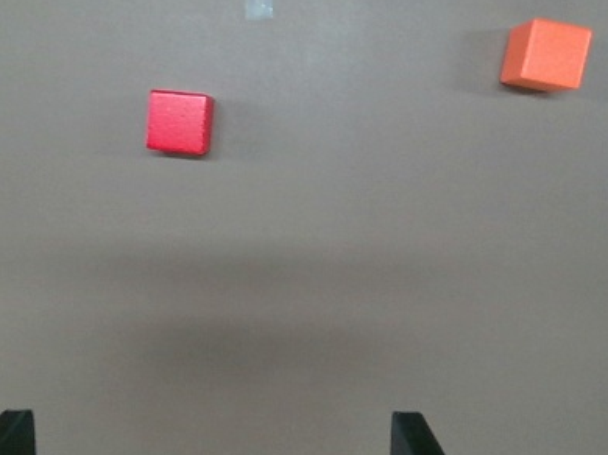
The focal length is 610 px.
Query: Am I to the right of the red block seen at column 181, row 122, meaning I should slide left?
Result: yes
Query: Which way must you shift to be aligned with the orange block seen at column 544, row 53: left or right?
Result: right
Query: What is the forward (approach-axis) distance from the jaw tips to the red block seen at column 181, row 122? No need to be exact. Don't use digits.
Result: thirty-five centimetres
